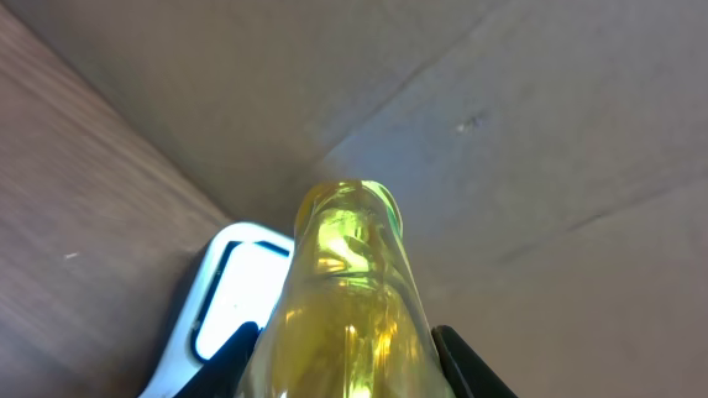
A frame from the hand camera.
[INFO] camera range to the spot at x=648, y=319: 26.7 cm
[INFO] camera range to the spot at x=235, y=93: 29.8 cm
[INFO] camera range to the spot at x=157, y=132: 35.4 cm
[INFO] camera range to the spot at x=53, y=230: 27.1 cm
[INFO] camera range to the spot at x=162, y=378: 22.3 cm
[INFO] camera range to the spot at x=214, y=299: 23.9 cm
